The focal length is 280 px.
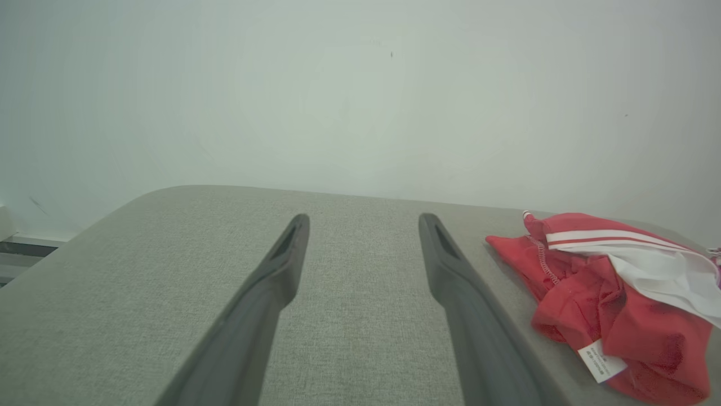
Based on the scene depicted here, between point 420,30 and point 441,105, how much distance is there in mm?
148

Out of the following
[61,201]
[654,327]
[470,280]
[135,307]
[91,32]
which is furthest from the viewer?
[61,201]

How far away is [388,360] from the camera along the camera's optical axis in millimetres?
212

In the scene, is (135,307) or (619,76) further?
(619,76)

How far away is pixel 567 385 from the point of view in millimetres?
208

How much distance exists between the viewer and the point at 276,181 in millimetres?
640

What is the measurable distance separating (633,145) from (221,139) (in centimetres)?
96.5

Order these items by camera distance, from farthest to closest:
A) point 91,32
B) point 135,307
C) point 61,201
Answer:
point 61,201 > point 91,32 > point 135,307

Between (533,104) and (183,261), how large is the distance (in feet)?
2.297

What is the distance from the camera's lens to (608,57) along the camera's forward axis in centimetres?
54.0

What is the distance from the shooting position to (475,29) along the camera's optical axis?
0.518 meters

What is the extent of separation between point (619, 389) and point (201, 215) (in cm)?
47.5

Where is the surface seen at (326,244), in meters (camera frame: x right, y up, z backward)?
(-0.041, -0.035, -0.327)

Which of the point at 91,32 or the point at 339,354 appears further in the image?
the point at 91,32

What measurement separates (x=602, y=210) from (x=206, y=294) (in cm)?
90.5

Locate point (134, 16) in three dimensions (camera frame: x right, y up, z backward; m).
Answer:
(-0.433, 0.383, -0.489)

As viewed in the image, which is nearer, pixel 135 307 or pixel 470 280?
pixel 470 280

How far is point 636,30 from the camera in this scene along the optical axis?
0.517 metres

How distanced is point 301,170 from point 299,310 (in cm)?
44.0

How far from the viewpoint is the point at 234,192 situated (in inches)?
17.83

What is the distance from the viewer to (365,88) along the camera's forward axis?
560 millimetres

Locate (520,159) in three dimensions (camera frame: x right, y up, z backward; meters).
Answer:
(0.376, 0.131, -0.632)

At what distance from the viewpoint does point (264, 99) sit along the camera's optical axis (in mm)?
562
